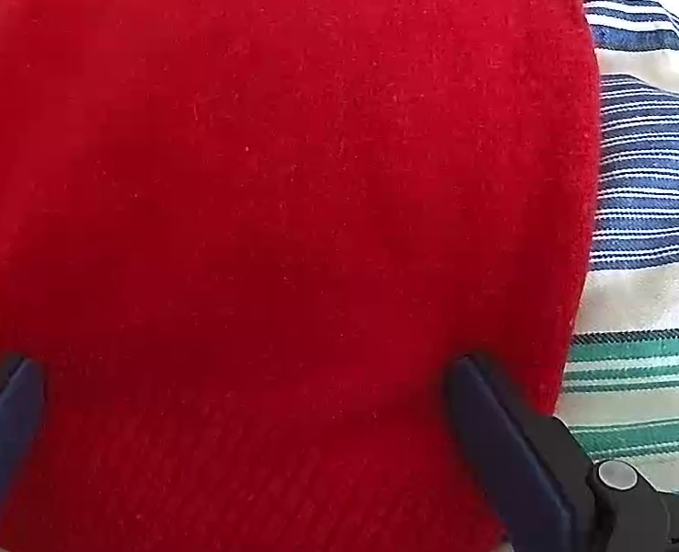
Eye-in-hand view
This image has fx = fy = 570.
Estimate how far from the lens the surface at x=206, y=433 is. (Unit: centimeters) around 10.2cm
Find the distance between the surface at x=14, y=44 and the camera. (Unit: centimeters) around 13.4cm
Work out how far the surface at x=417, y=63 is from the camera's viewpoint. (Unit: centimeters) around 12.1cm
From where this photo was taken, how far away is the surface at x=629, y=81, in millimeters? around 125mm
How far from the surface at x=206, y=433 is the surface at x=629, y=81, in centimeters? around 12.8cm
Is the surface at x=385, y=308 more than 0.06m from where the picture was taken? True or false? true
